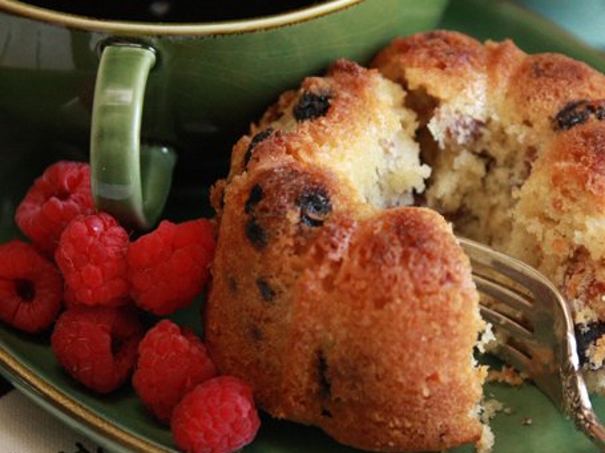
<question>How about the red raspberry located at <169, 367>, does it exceed 30mm across? (yes/no)</question>
<answer>no</answer>
<question>Can you tell how far the cup handle located at <120, 144> is from the camera? A rough figure will do.</question>
<answer>roughly 346mm</answer>
